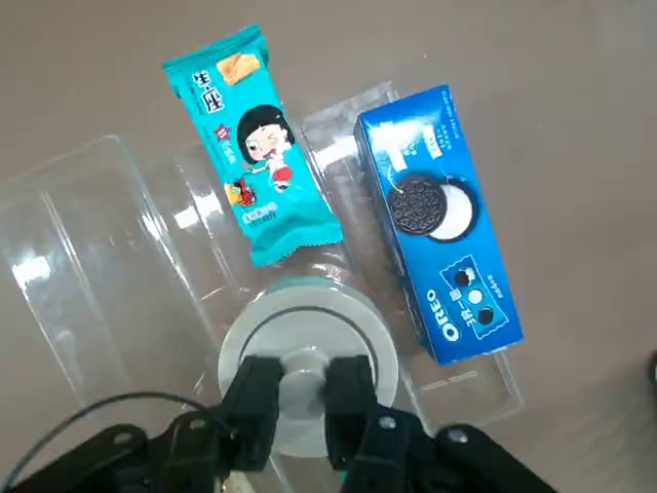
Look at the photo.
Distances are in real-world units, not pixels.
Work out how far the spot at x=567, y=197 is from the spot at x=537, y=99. around 0.088 meters
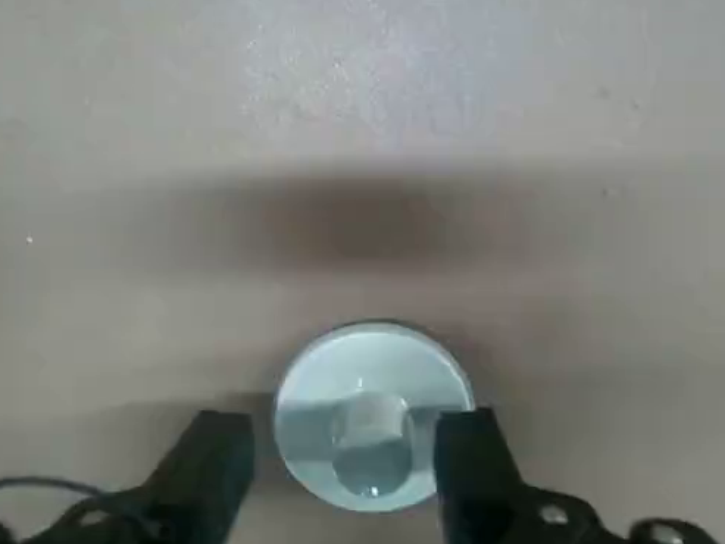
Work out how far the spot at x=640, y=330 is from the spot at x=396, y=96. around 0.103 meters
